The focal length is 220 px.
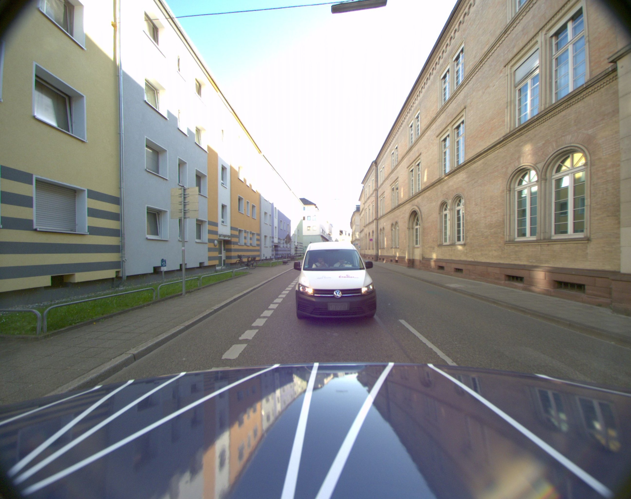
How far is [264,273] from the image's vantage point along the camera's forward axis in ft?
50.5

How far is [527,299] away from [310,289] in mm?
7582

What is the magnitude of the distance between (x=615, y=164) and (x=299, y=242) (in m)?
44.0

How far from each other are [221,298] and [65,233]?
15.3 feet

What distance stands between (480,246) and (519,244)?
1.85 metres

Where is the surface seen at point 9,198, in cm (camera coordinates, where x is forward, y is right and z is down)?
(502, -695, -121)

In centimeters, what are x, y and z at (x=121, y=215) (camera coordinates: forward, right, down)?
(779, -686, -129)

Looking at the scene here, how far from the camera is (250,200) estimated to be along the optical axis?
69.4 feet

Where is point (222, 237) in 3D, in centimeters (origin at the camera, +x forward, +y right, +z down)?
(1549, -661, -99)

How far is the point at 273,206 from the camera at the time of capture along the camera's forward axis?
28.8m

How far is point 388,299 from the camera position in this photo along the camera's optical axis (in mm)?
7453

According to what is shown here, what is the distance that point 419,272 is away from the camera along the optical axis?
1570cm

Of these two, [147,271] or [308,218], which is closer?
[147,271]

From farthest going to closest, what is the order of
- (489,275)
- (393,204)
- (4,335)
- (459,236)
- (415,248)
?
(393,204), (415,248), (459,236), (489,275), (4,335)

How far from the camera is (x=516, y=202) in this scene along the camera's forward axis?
8.51 metres

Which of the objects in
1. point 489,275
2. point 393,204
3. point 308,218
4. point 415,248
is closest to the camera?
point 489,275

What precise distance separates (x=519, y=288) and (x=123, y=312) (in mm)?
12340

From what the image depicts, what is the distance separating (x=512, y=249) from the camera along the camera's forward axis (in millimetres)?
8468

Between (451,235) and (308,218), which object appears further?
(308,218)

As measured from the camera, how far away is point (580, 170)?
20.9 feet

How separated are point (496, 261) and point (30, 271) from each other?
1503 cm

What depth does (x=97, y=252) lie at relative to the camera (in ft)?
23.0

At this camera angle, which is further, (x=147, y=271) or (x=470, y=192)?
(x=470, y=192)
